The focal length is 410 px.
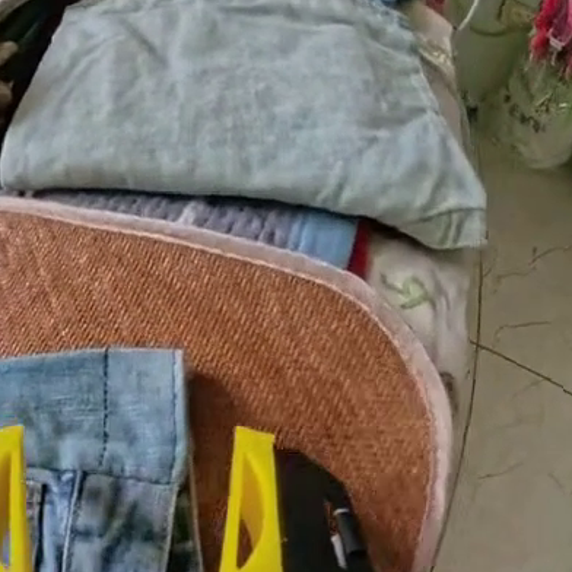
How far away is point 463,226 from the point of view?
12.15 inches

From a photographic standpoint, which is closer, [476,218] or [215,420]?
[215,420]

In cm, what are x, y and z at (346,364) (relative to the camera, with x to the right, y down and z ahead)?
(3.5, 4.3, 24.1)

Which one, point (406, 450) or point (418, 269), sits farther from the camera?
point (418, 269)

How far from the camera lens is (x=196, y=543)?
16.2 cm

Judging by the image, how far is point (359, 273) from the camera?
28.9 centimetres

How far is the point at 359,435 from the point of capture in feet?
0.728

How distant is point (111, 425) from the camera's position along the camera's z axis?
178 mm

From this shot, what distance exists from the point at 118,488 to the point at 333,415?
0.402 ft

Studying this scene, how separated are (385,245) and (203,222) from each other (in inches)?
5.10

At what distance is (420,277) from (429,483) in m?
0.145

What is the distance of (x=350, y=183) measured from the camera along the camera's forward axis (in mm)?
294

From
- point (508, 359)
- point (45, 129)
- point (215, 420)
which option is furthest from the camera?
point (508, 359)

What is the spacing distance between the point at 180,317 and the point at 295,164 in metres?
0.135

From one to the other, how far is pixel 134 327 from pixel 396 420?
16.1cm

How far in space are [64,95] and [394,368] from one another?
32.6 centimetres

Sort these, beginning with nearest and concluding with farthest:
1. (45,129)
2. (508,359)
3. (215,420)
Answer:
(215,420)
(45,129)
(508,359)

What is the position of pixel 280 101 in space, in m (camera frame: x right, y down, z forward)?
(0.004, -0.145, 0.328)

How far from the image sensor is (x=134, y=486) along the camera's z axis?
16.4 centimetres

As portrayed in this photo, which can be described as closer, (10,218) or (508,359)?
(10,218)

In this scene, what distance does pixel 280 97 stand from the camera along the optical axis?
13.03 inches

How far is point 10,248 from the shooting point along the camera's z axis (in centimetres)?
25.8

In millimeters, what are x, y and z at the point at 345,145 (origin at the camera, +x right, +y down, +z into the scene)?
(46, -102, 309)
